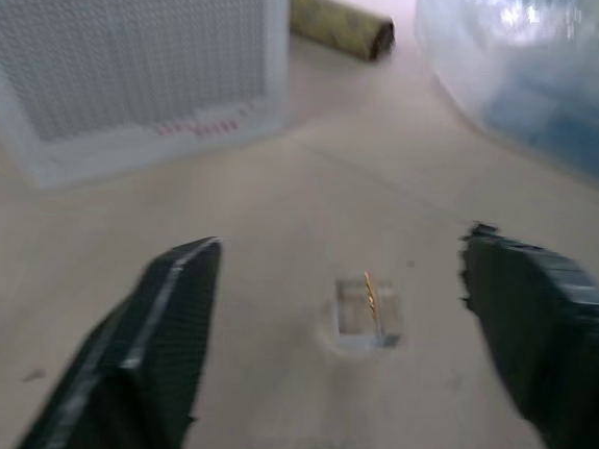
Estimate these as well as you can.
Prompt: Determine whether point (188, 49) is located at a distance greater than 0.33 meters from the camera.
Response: Nope.

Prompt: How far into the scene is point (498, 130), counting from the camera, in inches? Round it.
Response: Roughly 13 inches.

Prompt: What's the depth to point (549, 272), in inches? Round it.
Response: I'd estimate 3 inches.

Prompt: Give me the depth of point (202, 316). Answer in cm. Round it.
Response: Close to 8 centimeters.

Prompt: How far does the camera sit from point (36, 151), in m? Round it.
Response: Maybe 0.22 meters.

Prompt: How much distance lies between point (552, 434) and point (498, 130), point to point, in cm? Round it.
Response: approx 31 centimeters

